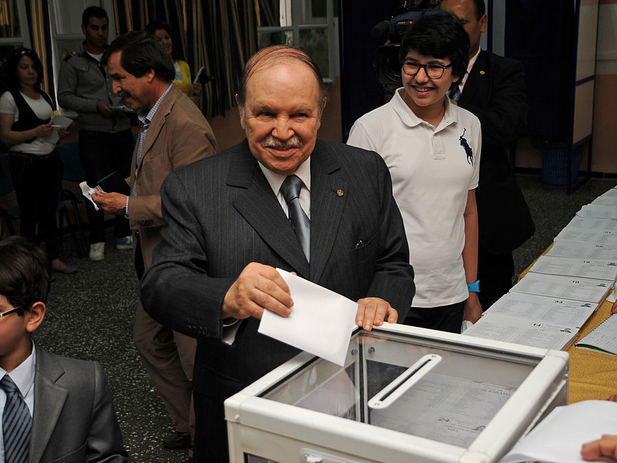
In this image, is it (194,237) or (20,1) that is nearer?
(194,237)

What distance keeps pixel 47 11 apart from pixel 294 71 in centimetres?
515

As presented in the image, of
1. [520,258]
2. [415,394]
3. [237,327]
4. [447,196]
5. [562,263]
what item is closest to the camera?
[415,394]

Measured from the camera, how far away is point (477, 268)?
2505mm

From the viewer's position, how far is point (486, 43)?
23.2ft

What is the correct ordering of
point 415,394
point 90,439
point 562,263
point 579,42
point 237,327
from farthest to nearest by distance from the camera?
1. point 579,42
2. point 562,263
3. point 90,439
4. point 237,327
5. point 415,394

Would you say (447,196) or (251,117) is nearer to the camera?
(251,117)

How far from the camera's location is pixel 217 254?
132 centimetres

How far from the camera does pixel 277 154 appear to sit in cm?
127

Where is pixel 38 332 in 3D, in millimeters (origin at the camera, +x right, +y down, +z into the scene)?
(-1551, 580, 3988)

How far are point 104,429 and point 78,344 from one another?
2291 mm

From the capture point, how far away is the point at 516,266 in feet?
15.8

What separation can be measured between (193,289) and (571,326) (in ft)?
4.30

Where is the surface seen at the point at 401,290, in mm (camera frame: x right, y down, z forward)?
(189, 119, 1398)

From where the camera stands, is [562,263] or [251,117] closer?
[251,117]

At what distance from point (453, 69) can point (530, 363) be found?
49.7 inches

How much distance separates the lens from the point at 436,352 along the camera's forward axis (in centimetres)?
107

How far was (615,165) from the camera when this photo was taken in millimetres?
7375

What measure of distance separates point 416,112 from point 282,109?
95cm

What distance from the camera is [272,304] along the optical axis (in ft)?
3.35

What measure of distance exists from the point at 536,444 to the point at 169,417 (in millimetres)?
2471

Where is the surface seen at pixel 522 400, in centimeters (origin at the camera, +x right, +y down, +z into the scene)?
(27, 21, 86)

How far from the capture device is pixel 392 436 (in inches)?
30.8
